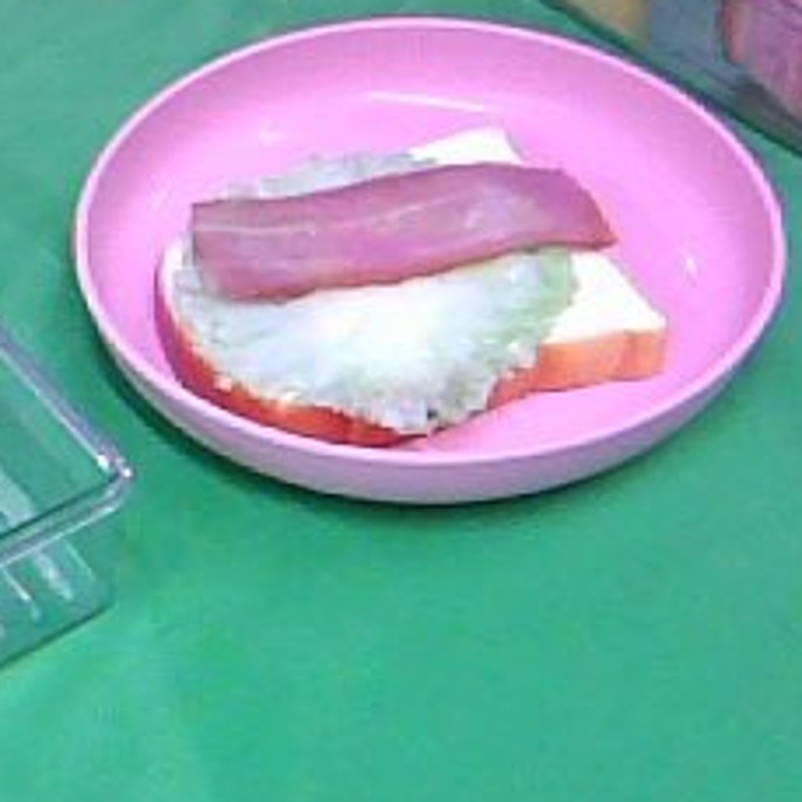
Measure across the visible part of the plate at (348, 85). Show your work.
Physical span: about 20.7 cm
Edges: (78, 260), (782, 260)
Apparent span = 782 - 78 = 704 px
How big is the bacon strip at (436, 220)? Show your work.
Physical span: about 12.2 cm
Edges: (197, 256), (588, 198)
Apparent span = sqrt((588 - 197)^2 + (256 - 198)^2) = 395 px
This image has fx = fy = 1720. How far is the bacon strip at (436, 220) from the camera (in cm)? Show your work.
Distance from the camera = focal length * physical span / apparent span = 1720 * 12.2 / 395 = 53.1 cm
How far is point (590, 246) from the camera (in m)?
0.52
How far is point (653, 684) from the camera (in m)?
0.44
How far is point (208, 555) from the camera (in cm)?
47.7
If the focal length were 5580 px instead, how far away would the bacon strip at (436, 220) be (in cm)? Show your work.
Distance from the camera = focal length * physical span / apparent span = 5580 * 12.2 / 395 = 172.3 cm
